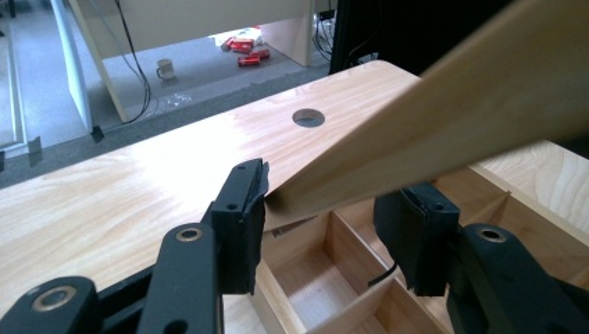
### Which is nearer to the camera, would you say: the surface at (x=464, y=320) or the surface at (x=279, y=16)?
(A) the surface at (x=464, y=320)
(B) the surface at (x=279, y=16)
(A)

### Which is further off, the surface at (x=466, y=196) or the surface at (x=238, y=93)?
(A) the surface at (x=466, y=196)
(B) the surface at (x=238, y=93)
(B)

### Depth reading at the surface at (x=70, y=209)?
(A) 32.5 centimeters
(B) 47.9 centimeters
(A)

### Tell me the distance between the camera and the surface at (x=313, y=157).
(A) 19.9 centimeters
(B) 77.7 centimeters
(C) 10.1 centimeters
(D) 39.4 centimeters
(D)

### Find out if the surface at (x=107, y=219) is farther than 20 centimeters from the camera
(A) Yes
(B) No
(A)

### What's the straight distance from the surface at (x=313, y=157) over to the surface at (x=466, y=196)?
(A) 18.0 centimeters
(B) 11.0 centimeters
(A)

